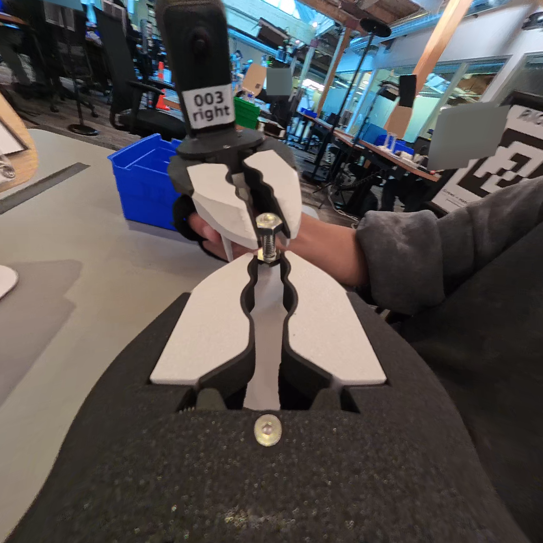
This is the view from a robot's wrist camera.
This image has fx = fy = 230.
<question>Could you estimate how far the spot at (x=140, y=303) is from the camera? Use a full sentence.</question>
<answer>Measured from the camera, the spot at (x=140, y=303) is 0.28 m away.</answer>
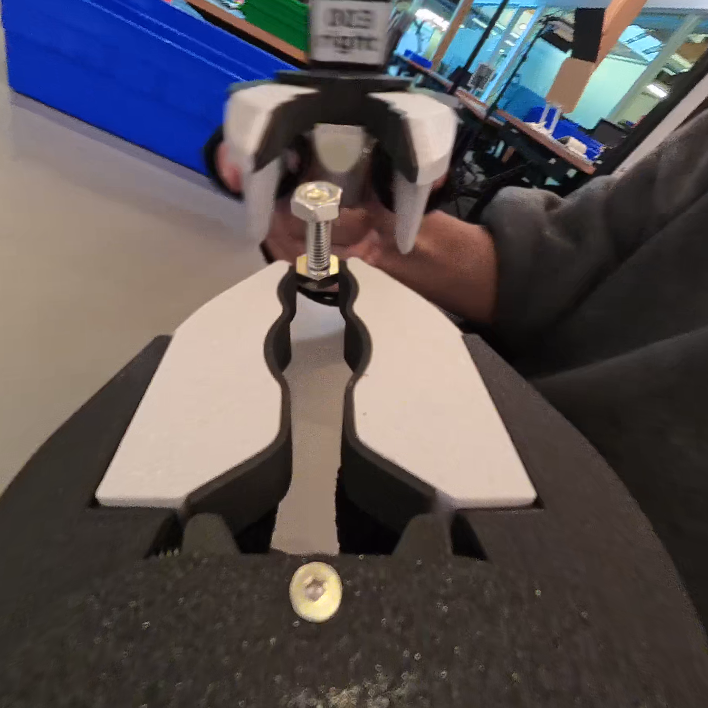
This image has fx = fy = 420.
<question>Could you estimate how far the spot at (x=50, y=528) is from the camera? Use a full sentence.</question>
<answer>Measured from the camera, the spot at (x=50, y=528) is 0.06 m away.</answer>
